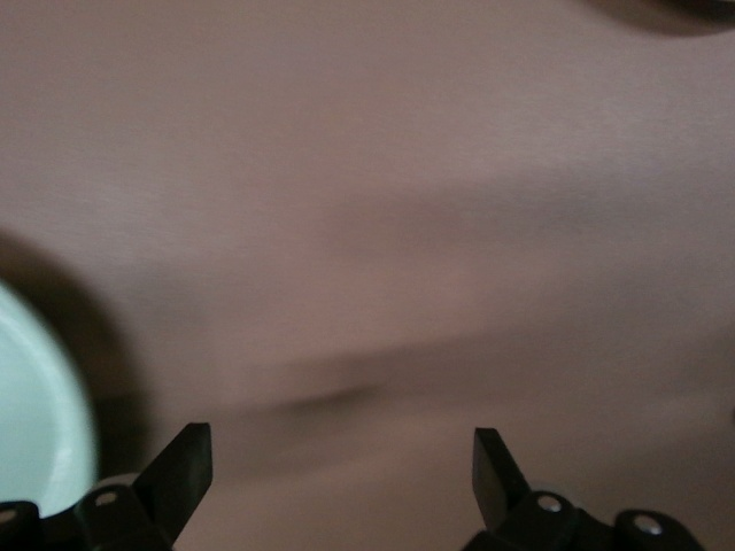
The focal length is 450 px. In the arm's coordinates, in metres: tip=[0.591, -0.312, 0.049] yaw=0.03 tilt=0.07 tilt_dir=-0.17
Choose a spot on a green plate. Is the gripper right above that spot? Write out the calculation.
Green plate: pixel (47, 427)
Spot straight below the gripper: (342, 395)
Error right in the picture ≈ -0.137 m
Error up in the picture ≈ -0.007 m
Picture right, in the arm's axes = (cos(yaw), sin(yaw)) = (cos(0.03), sin(0.03)) = (1.000, 0.030)
Picture up, in the arm's axes = (-sin(yaw), cos(yaw)) = (-0.030, 1.000)
Move = error right × picture right + error up × picture up = -0.137 × (1.000, 0.030) + (-0.007) × (-0.030, 1.000) = (-0.137, -0.011) m
Goal = tip + move = (0.591, -0.312) + (-0.137, -0.011) = (0.454, -0.323) m
Length of the move = √((-0.137)² + (-0.011)²) = 0.137 m
Lined up (within 0.02 m)? 0.137 ≥ 0.02, so no
